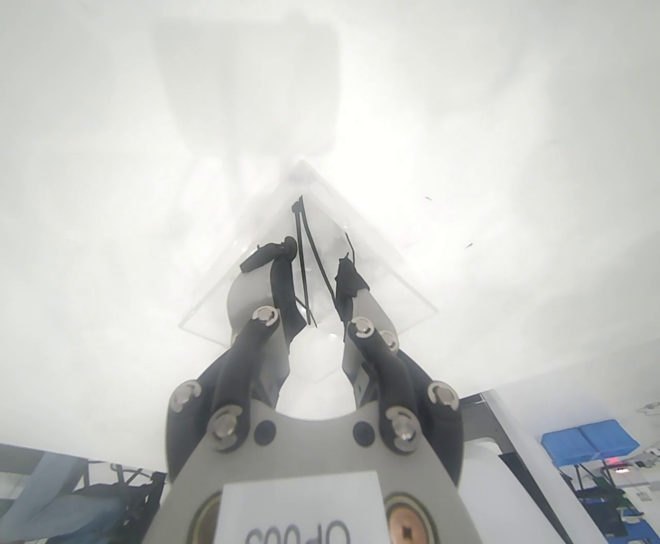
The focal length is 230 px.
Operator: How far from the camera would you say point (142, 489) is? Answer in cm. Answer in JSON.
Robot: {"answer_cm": 178.1}
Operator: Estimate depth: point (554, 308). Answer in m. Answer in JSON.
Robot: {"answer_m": 0.188}
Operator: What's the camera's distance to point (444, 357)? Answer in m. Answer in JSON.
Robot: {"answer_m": 0.224}
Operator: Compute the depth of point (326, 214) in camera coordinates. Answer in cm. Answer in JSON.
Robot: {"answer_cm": 12.8}
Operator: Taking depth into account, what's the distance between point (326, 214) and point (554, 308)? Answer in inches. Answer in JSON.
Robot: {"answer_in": 8.2}
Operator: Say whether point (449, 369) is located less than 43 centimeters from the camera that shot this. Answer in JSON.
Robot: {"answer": true}
